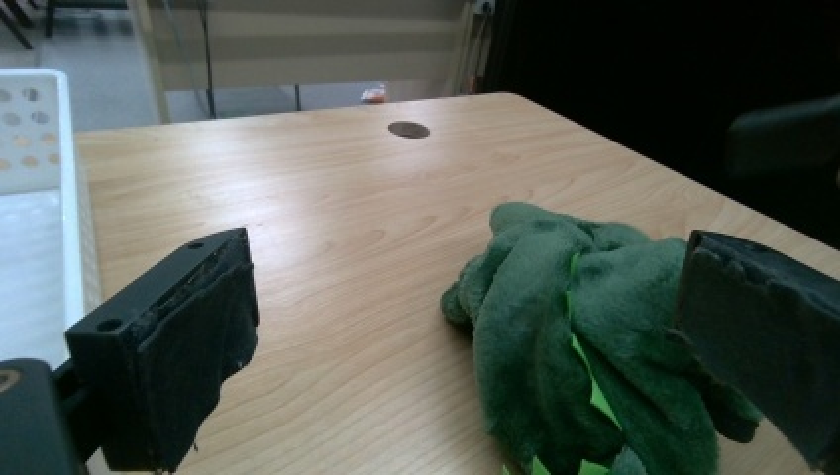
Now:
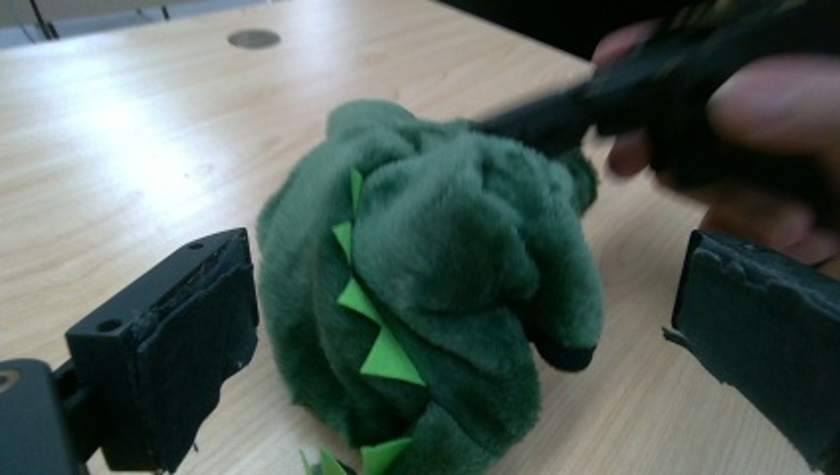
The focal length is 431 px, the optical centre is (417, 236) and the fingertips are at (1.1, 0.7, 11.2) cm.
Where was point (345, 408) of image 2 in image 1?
[539, 442]
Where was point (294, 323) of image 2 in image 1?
[509, 362]
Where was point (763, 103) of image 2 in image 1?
out of view
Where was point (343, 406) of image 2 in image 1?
[537, 440]
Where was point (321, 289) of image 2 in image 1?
[547, 336]
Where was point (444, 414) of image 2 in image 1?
[636, 458]
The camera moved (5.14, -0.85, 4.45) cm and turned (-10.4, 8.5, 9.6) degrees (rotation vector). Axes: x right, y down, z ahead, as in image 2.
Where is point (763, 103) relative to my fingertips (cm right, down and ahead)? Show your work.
Match in image 1: out of view, so can't triangulate
Estimated depth ~ 11.4 cm
Right of the camera ~ 9.3 cm
Down from the camera ~ -3.6 cm
Offset = (right, down, depth) - fingertips = (9.3, -3.6, 11.4) - (1.1, 0.7, 11.2) = (8.2, -4.3, 0.2) cm
If I closed now, would that point be between the fingertips? no
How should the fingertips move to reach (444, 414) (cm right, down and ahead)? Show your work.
Match in image 1: (636, 458)
Lens distortion: small
Without the rotation = (636, 458) rotated by (10.4, -8.5, -9.6) degrees = (573, 328)
Disparity in x = 573 - 444 = 129 px
Pixels from centre = 573 - 417 = 156 px
Depth = (focal length * move right - pixels from centre * move ahead) / disparity = (431 * 5.14 - 156 * 4.45) / 129 = (2215.34 - 694.2) / 129 = 1521.14 / 129 = 11.8 cm
Right of the camera = (x - centre x) * depth / focal length = (444 - 417) * 11.8 / 431 = 0.7 cm
Down from the camera = (y - centre y) * depth / focal length = (414 - 236) * 11.8 / 431 = 4.9 cm
Offset = (right, down, depth) - fingertips = (0.7, 4.9, 11.8) - (1.1, 0.7, 11.2) = (-0.4, 4.2, 0.6) cm
If I closed now, would that point be between the fingertips? no
